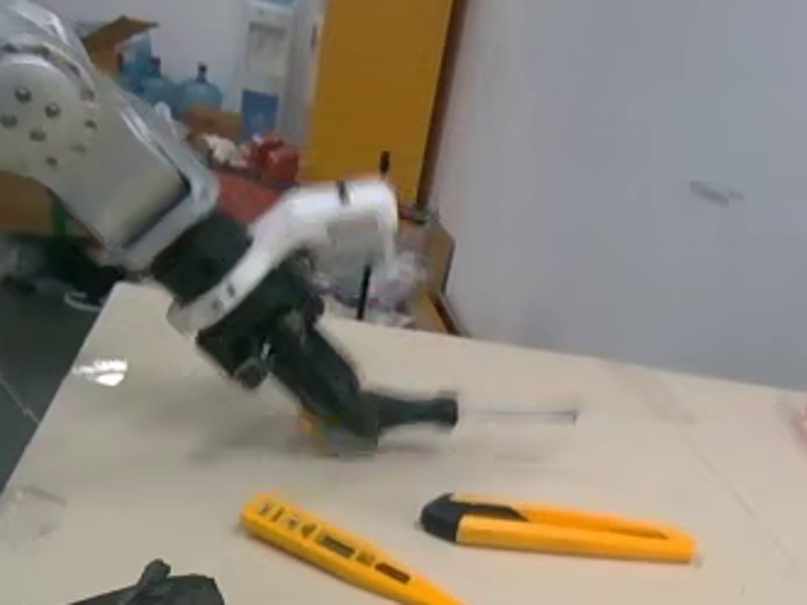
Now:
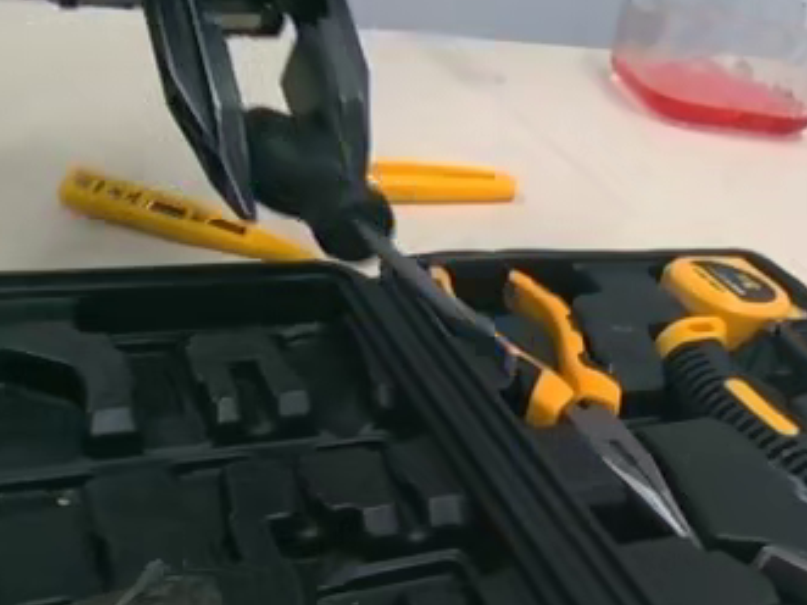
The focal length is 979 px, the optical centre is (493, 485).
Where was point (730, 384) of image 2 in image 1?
out of view
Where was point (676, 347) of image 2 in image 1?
out of view
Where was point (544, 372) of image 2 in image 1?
out of view
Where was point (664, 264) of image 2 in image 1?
out of view
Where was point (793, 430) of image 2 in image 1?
out of view
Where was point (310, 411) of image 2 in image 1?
out of view
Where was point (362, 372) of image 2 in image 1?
out of view
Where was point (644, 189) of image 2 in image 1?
out of view
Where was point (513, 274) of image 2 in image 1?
out of view
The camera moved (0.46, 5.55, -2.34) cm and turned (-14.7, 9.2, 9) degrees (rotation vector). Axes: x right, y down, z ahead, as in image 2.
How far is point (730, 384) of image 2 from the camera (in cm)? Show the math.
Same point in image 1: out of view, so can't triangulate
Depth by eye ≈ 35.4 cm
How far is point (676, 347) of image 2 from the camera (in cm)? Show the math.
Same point in image 1: out of view, so can't triangulate
Depth by eye ≈ 37.2 cm
